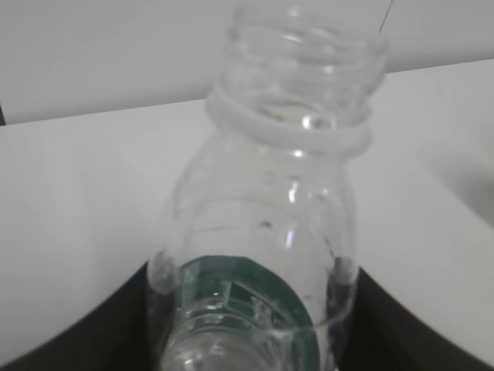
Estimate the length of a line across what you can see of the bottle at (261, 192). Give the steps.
Real span ≈ 13.6 cm
Endpoints: (178, 182), (353, 205)
Span in the image = √((353 − 178)² + (205 − 182)²) = 177 px
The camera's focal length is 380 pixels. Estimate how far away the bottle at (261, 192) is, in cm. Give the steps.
Depth = focal length × real span / span in the image = 380 × 13.6 / 177 = 29.2 cm
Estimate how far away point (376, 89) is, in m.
0.464
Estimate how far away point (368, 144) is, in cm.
36.3
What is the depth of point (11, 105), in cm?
30.7
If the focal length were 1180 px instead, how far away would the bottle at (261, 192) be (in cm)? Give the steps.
Depth = focal length × real span / span in the image = 1180 × 13.6 / 177 = 90.7 cm
